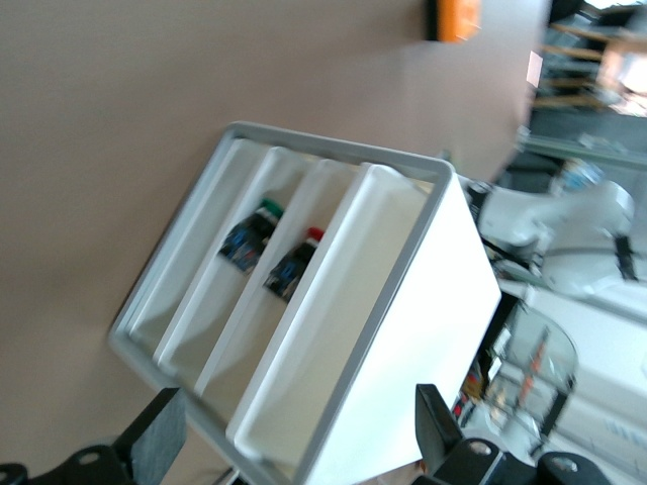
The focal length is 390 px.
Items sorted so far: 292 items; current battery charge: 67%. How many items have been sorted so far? A total of 292 items have been sorted so far.
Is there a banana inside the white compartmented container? No, there is not.
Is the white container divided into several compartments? Yes, it is.
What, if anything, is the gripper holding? Nothing.
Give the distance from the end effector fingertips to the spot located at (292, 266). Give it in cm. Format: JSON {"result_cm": 21.7}
